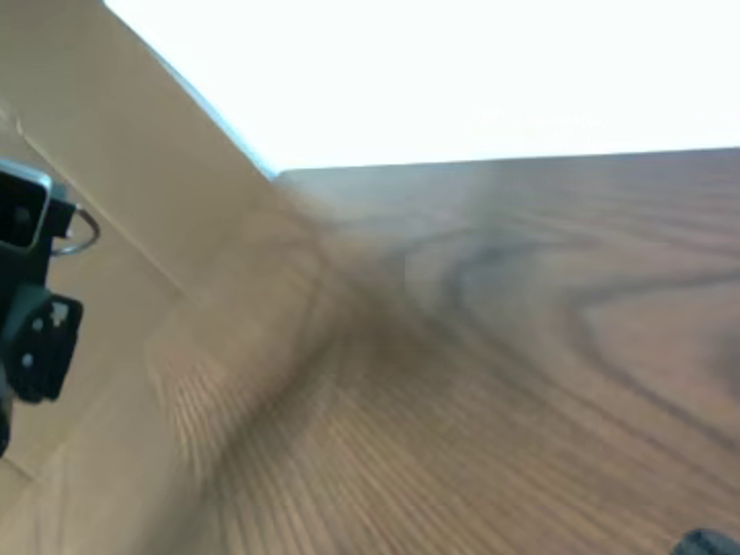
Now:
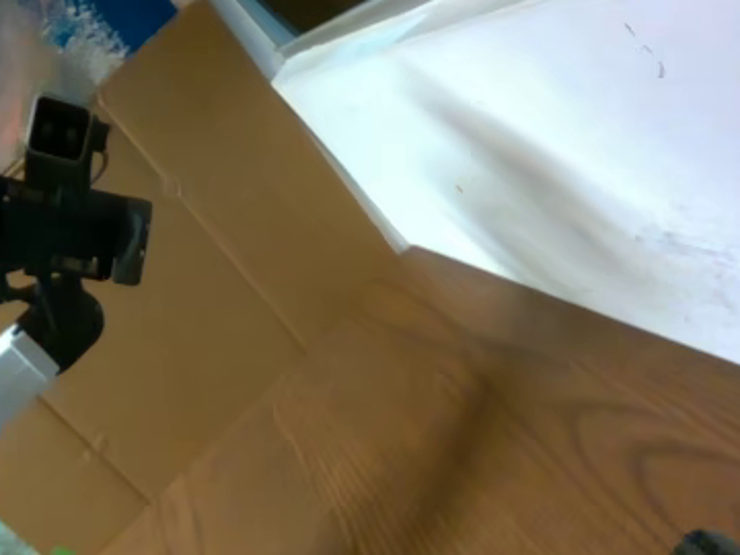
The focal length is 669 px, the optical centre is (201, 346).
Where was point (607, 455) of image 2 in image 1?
[429, 287]
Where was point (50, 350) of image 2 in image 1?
moved
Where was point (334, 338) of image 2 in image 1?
[207, 274]
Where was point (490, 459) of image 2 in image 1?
[322, 331]
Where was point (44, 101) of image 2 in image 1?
moved
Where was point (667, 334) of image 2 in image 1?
[491, 151]
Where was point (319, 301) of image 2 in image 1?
[192, 239]
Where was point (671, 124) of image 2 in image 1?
out of view
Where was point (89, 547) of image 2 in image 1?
out of view
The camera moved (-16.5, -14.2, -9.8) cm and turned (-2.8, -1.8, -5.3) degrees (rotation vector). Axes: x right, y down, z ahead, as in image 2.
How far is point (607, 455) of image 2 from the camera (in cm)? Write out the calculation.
Same point in image 1: (429, 287)
Lens distortion: small
With the camera's turn undone = (429, 287) rotated by (2.8, 1.8, 5.3) degrees = (460, 276)
Parallax in y = 276 - 455 = -179 px
Pixels from centre = 276 - 346 = -70 px
Depth = (focal length × move down - pixels from centre × move ahead) / parallax = (669 × (-14.2) - (-70) × (-9.8)) / (-179) = (-9499.8 - 686) / (-179) = -10185.8 / (-179) = 56.9 cm
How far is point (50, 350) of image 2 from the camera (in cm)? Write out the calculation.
Same point in image 1: it moved, so can't triangulate
Depth ≈ 58.3 cm
